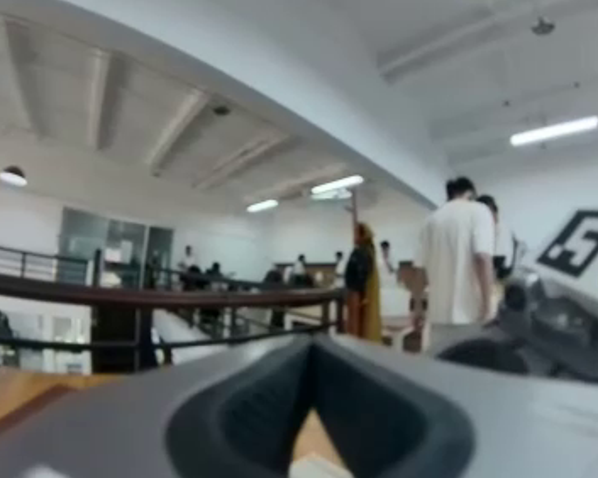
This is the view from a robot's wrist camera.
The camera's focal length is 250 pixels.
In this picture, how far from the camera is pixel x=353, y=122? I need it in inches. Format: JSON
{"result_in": 80.6}
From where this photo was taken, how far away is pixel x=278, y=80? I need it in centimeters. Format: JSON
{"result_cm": 148.0}
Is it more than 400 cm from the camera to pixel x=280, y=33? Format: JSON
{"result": false}
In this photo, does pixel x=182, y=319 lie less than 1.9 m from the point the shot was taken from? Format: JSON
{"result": false}
